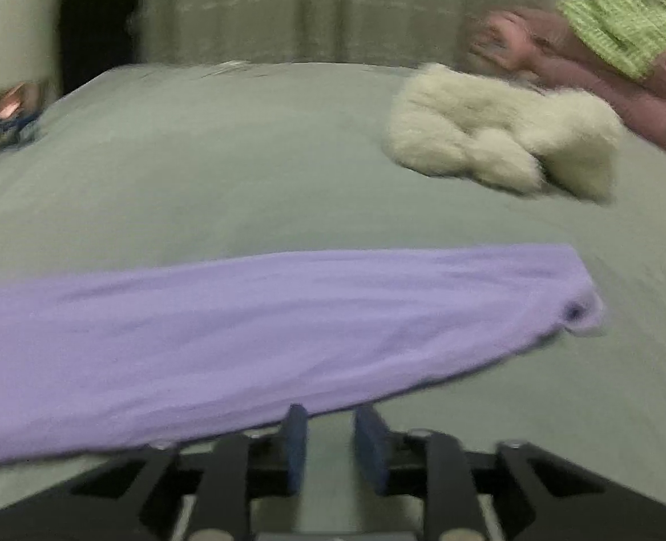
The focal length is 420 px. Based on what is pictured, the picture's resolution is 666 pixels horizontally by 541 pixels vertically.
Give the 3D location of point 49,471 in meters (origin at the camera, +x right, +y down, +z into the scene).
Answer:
(-0.121, 0.081, 0.136)

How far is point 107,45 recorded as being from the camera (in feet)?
5.339

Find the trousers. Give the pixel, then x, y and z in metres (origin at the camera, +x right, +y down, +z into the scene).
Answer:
(190, 334), at (-0.071, 0.031, 0.201)

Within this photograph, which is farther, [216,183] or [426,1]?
[426,1]

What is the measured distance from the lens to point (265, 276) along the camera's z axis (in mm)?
240

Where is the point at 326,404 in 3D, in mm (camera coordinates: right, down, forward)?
(-3, 57, 175)

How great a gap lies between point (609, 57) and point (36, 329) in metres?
1.273

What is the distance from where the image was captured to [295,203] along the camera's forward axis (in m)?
0.338

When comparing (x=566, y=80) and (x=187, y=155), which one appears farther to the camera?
(x=566, y=80)

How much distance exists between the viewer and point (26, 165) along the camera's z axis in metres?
0.500

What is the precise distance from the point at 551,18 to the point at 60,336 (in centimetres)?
212.3

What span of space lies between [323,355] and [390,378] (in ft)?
0.106

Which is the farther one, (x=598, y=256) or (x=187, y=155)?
(x=187, y=155)

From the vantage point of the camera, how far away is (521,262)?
0.252 m

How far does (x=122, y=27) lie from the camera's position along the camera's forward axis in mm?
1622

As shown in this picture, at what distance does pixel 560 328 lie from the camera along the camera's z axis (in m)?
0.218

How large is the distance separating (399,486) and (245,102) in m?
0.711

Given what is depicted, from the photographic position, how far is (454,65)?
7.056 feet
